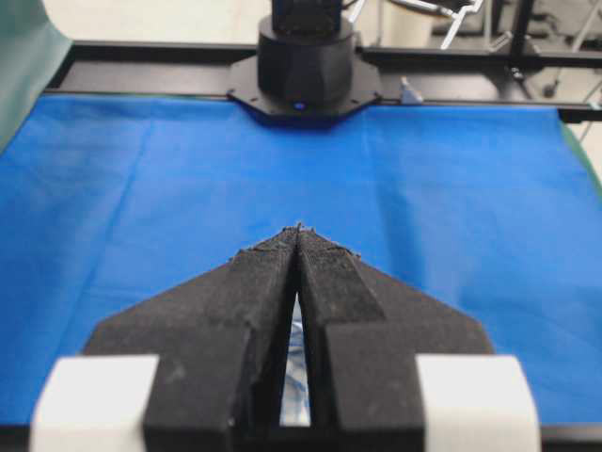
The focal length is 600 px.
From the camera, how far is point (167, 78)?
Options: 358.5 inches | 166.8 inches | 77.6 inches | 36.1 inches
36.1 inches
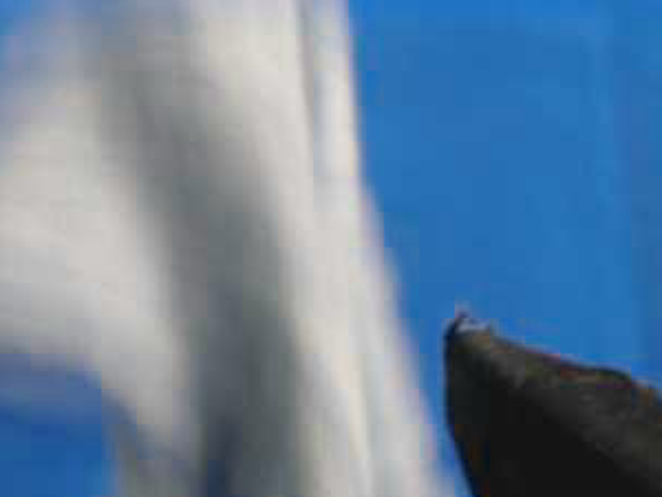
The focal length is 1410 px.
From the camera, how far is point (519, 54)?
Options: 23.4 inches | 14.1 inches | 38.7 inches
23.4 inches
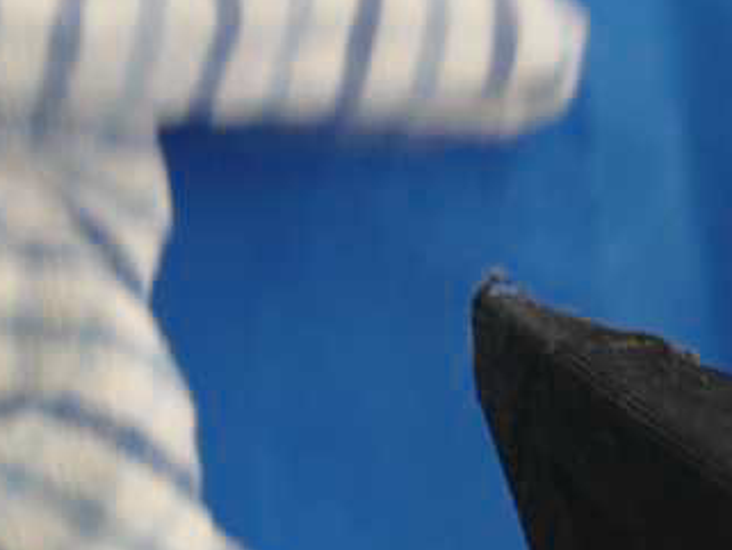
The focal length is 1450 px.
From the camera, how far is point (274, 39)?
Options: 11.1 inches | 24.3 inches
11.1 inches
